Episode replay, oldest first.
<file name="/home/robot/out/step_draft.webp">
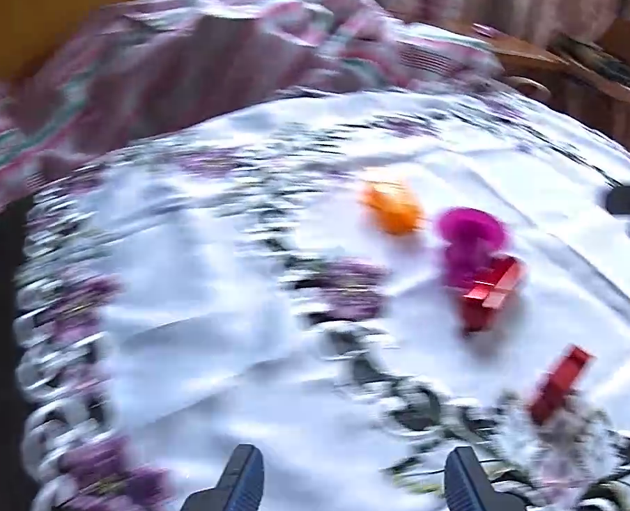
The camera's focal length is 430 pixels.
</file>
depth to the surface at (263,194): 37.2 centimeters
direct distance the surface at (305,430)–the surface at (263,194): 22.4 centimeters
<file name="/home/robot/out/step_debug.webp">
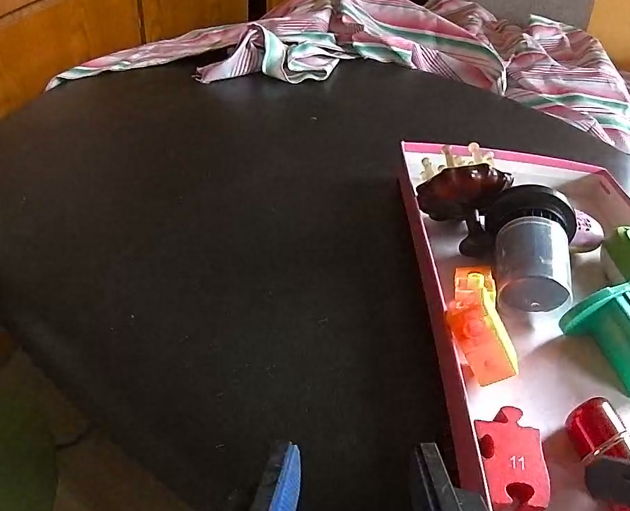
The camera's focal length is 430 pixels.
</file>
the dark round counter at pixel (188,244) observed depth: 28.0 centimeters
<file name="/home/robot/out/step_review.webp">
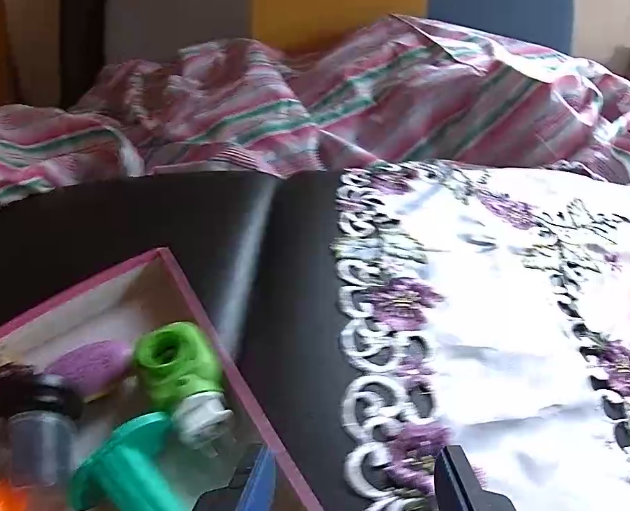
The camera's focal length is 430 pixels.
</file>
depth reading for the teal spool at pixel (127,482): 17.3 centimeters
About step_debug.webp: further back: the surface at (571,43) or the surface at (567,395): the surface at (571,43)
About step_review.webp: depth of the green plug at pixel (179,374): 22.4 centimeters
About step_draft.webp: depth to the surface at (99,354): 23.5 centimeters
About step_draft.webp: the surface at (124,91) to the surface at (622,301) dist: 67.3 centimeters
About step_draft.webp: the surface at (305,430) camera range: 20.4 centimeters
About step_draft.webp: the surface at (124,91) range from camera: 57.3 centimeters
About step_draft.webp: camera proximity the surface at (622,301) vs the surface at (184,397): the surface at (184,397)
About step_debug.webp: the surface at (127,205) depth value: 32.0 centimeters
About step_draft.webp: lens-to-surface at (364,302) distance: 27.7 centimeters
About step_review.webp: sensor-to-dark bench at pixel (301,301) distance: 32.3 centimeters
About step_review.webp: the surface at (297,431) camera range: 23.4 centimeters
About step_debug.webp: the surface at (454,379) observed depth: 16.6 centimeters
